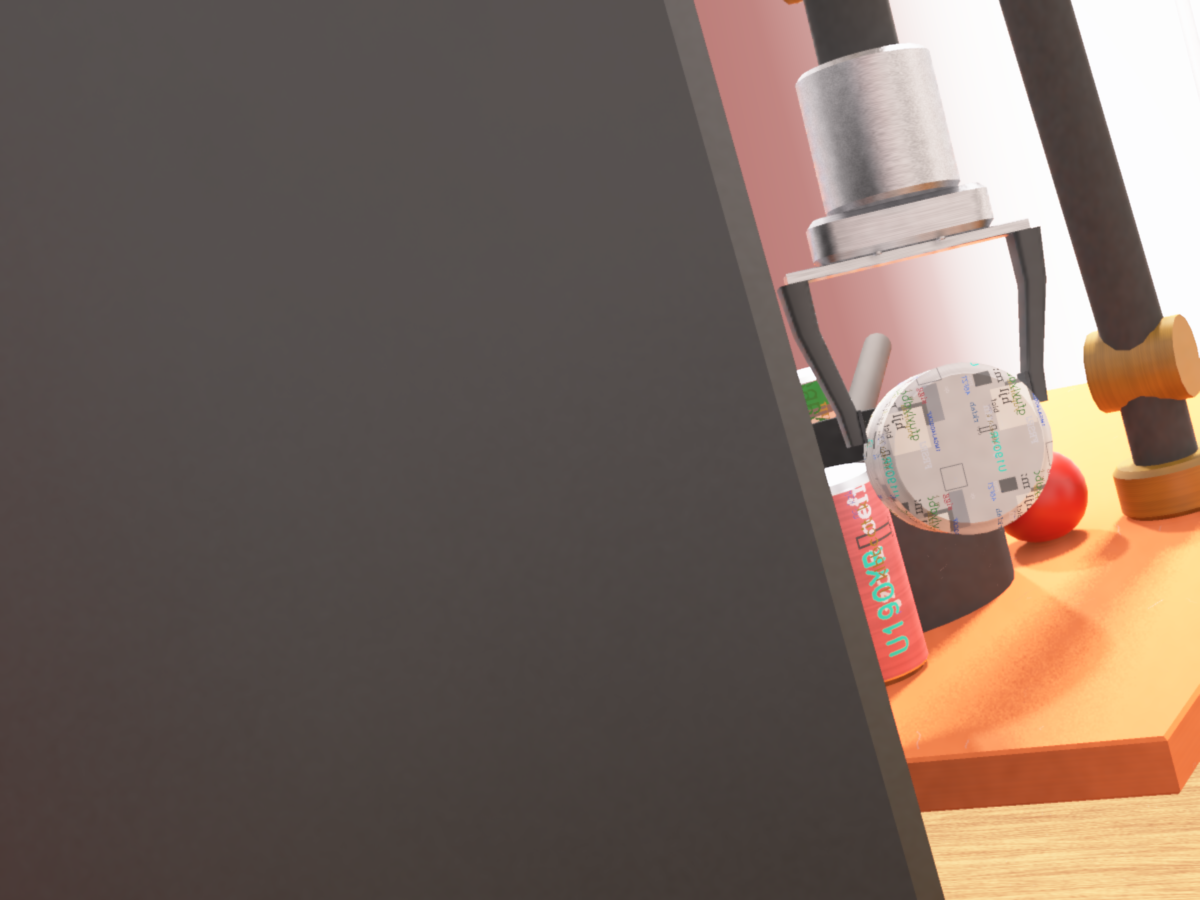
Input: For this image, determine the depth of the point at [829, 433]. Use a full sentence.
Output: As far as I can tell, the point at [829, 433] is 1.42 m from the camera.
Input: Camera-to-jar at [959, 449] range? Use a full sentence.
Output: The jar at [959, 449] sits 1.02 m from the camera.
Input: How far off is the point at [1100, 862] from whoever took this picture? Use a full sentence.
Output: The z-distance from the camera to the point at [1100, 862] is 3.19 m.
Input: What's the camera depth reading for the point at [1071, 844]? Use a full sentence.
Output: Along the camera's viewing axis, the point at [1071, 844] is 3.29 m out.
Input: Would the point at [348, 107] be farther from the viewpoint than the point at [813, 38]? Return a boolean.
Output: false
Input: What's the camera depth reading for the point at [1118, 456]? Use a full sentence.
Output: The distance between the camera and the point at [1118, 456] comes out to 1.57 m.
